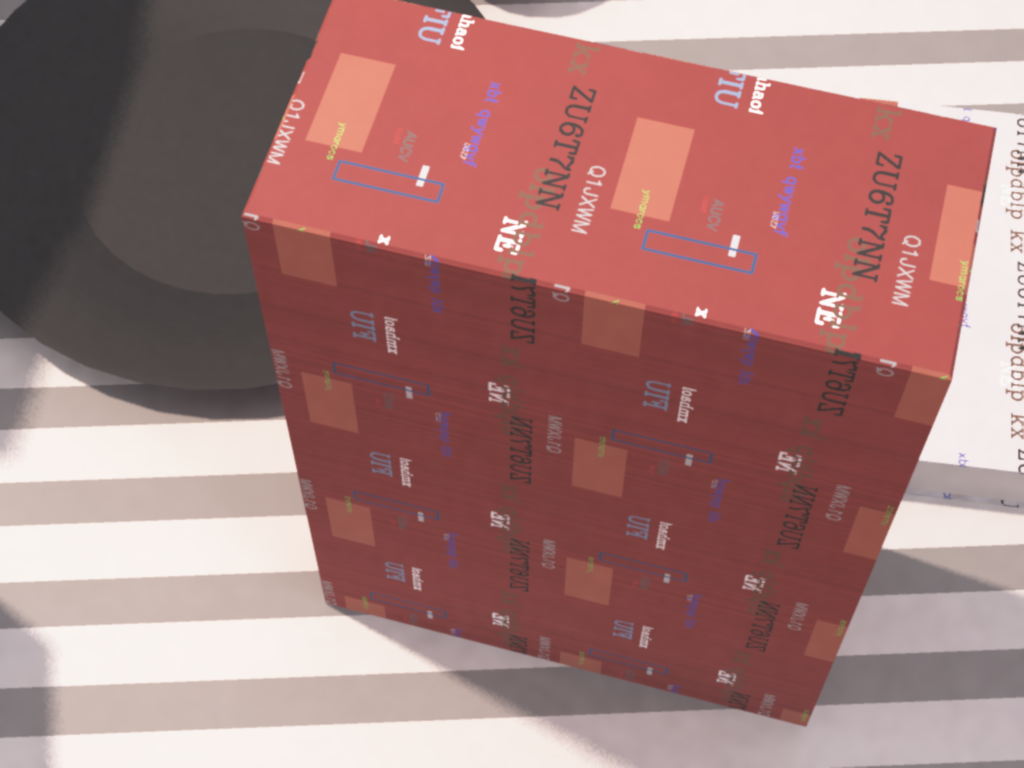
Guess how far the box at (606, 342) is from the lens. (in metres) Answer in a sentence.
From the lens, the box at (606, 342) is about 0.390 m away.
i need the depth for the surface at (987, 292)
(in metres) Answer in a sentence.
The surface at (987, 292) lies at roughly 0.595 m from the camera.
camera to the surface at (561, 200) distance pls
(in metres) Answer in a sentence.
The distance from the camera to the surface at (561, 200) is 0.387 m.
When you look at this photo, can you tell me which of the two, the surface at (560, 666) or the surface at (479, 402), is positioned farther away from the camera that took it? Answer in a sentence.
Given the surface at (560, 666) and the surface at (479, 402), the farther one from the lens is the surface at (560, 666).
